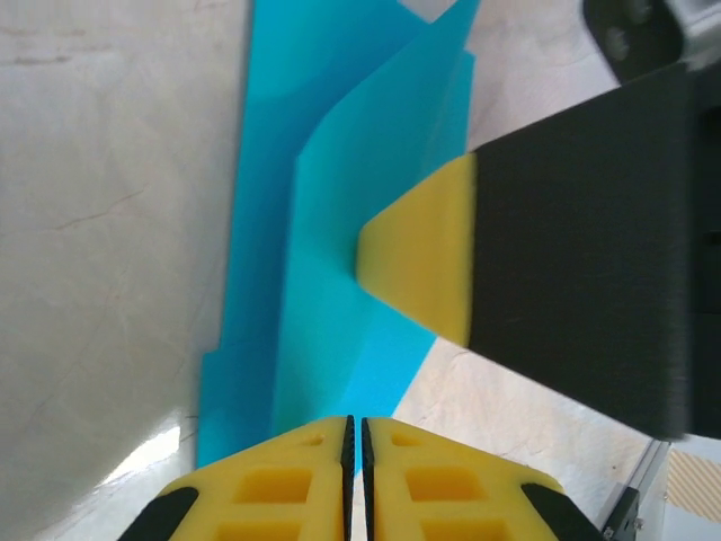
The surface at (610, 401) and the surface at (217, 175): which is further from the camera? the surface at (217, 175)
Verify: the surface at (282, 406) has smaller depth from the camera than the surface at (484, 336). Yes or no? no
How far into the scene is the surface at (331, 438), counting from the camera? 7.8 centimetres
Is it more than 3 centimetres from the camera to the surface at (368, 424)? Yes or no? yes
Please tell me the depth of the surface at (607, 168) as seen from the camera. 6.9 centimetres
